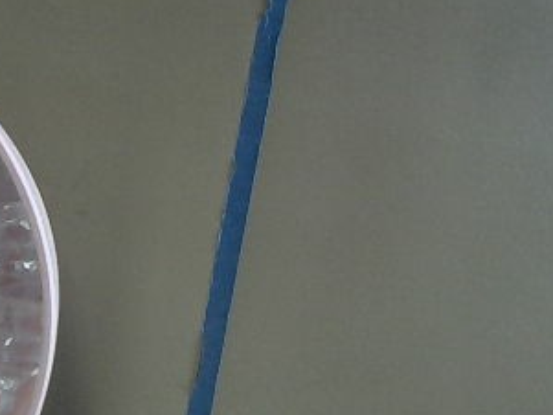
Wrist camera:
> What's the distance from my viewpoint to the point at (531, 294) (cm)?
35.9
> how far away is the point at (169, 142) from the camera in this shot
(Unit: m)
0.350
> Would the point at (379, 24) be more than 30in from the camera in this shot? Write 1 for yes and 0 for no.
0
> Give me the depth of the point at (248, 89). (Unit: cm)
34.9
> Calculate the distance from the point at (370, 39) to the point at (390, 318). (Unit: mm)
117
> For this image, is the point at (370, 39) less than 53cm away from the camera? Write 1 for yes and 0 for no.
1
